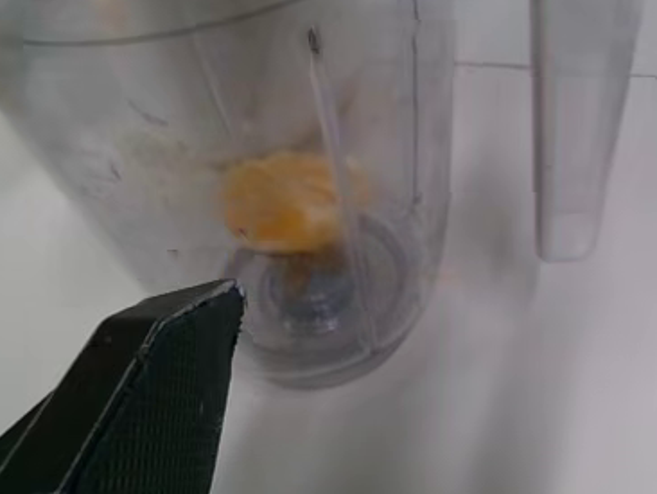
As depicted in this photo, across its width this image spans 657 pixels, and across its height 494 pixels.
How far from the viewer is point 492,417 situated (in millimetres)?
241

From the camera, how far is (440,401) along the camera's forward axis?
0.25m

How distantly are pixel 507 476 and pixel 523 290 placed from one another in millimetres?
79

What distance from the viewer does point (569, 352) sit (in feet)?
0.83

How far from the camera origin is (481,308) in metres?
0.27

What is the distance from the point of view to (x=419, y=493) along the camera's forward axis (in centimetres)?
22.8

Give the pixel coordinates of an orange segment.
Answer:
(284, 200)

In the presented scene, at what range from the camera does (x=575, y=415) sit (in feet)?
0.77

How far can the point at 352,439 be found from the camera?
24.7cm

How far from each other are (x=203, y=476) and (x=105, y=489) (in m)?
0.02

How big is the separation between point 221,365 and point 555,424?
0.568 feet

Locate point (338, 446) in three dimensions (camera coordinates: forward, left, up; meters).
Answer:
(0.246, -0.004, -0.070)

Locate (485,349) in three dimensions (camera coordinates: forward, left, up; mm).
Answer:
(261, -59, -39)

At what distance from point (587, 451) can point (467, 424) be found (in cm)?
4.2

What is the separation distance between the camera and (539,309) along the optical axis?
0.27m
